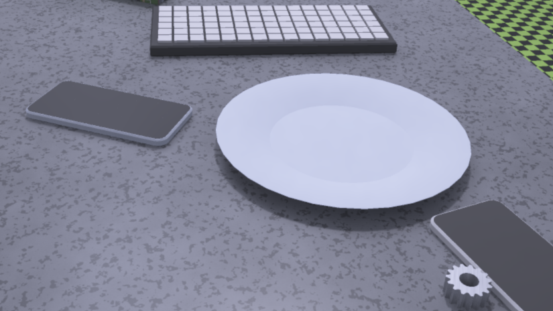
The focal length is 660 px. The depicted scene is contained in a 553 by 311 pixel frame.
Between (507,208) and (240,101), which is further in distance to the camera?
(240,101)

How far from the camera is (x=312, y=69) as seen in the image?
0.769 m

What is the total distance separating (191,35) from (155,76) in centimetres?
8.7

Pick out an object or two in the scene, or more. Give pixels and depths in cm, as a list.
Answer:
- phone [110,112]: 64.9 cm
- plate [343,141]: 63.2 cm
- gear [467,287]: 45.9 cm
- keyboard [267,30]: 81.6 cm

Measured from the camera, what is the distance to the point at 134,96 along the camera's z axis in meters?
0.678

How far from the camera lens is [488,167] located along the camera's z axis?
611 millimetres

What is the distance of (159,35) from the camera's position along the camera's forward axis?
0.787m

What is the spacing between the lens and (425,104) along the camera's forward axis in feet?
2.230

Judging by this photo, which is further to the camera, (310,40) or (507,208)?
(310,40)

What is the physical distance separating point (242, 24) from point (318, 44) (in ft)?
0.339

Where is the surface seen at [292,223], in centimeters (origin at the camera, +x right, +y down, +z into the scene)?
(1.3, 5.5, 53.1)

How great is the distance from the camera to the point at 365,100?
0.693 metres

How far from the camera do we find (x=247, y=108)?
0.659m

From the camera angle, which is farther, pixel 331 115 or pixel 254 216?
pixel 331 115

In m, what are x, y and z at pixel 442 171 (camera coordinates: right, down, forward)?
(0.147, 0.015, 0.579)

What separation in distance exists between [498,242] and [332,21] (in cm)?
42.9

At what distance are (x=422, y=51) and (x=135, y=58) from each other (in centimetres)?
35.4

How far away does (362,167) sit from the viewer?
59.6 cm
